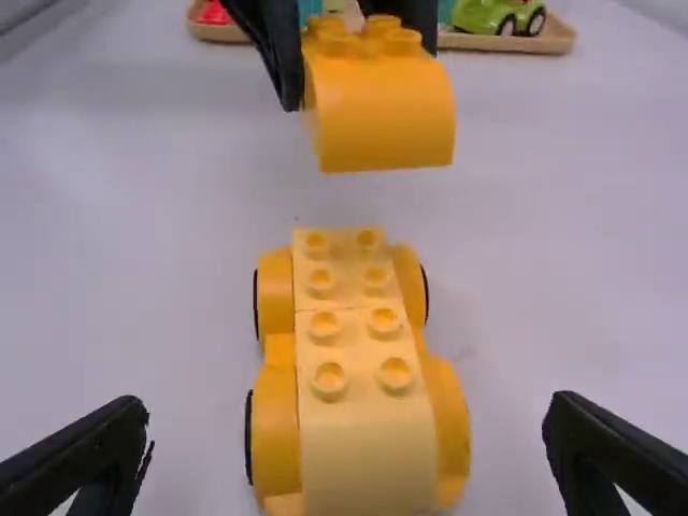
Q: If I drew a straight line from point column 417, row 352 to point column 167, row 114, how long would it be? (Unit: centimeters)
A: 25
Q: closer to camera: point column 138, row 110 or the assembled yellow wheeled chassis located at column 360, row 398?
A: assembled yellow wheeled chassis located at column 360, row 398
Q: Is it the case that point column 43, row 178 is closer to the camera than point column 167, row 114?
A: Yep.
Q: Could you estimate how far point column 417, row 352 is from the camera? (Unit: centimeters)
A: 11
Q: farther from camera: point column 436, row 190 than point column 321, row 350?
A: Yep.
